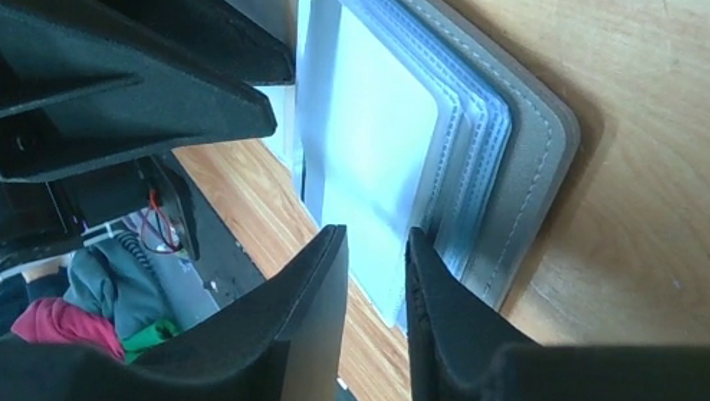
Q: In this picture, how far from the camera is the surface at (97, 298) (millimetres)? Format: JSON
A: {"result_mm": 886}
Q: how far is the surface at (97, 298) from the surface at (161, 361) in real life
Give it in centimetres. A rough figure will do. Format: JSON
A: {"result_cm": 88}
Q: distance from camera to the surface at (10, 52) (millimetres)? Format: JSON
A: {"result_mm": 163}
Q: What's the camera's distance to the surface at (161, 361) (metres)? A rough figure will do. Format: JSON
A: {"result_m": 0.07}
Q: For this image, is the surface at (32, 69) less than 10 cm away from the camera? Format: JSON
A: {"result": false}
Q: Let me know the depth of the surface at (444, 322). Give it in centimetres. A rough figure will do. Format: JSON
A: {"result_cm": 9}
